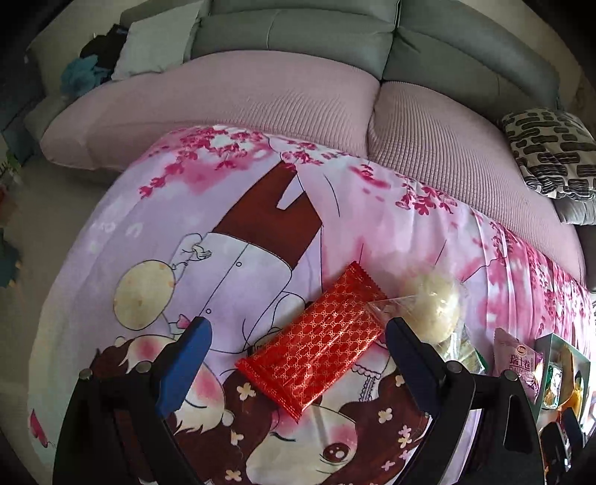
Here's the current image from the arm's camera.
depth reading for the red packet seen at x=317, y=344 = 15.0 centimeters
more distant of the surface at x=344, y=94 / the surface at x=347, y=225 = the surface at x=344, y=94
camera depth of the cloth seen at x=260, y=208 = 20.4 centimeters
greater camera distance (the surface at x=290, y=394, the surface at x=274, y=165) = the surface at x=274, y=165
d(the red packet seen at x=317, y=344, the cloth seen at x=260, y=208) = 12.7 centimeters
